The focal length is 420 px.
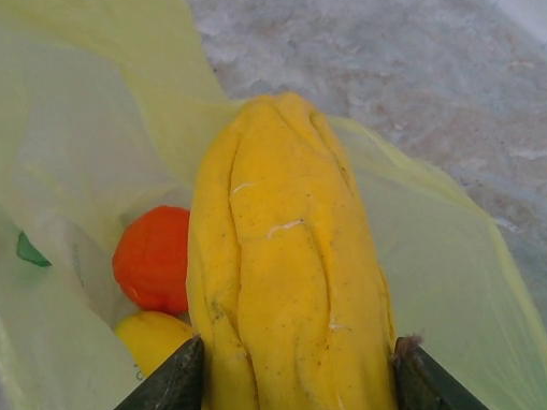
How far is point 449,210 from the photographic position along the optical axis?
0.370 meters

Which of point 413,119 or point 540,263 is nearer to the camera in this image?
point 540,263

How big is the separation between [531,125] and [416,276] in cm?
22.4

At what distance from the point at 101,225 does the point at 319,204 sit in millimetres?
273

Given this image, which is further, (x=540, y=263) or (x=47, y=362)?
(x=540, y=263)

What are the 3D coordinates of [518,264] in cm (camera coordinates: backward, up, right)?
(-36.0, -5.3, 21.7)

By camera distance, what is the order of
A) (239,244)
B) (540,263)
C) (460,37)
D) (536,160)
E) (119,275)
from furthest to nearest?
(460,37), (536,160), (540,263), (119,275), (239,244)

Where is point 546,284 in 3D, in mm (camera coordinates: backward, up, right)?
(-355, -70, 239)

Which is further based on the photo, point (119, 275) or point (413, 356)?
point (119, 275)

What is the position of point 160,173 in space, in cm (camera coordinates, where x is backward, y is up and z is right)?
(-35.0, 2.6, -9.2)

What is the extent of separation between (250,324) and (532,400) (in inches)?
12.31

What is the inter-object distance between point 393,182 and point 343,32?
0.185 m

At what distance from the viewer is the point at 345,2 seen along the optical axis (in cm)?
46.9

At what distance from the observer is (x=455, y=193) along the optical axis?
0.382 metres

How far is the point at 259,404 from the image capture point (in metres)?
0.082

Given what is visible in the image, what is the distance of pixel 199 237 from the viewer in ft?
0.325

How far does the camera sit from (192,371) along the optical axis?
81mm

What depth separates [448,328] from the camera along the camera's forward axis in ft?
1.058

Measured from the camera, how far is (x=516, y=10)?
497 millimetres

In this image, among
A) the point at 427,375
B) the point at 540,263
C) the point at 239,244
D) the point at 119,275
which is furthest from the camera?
the point at 540,263

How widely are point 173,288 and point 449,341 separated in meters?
0.213

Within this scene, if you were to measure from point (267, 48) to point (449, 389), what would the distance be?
413 millimetres

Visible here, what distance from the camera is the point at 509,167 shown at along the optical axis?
0.400 meters
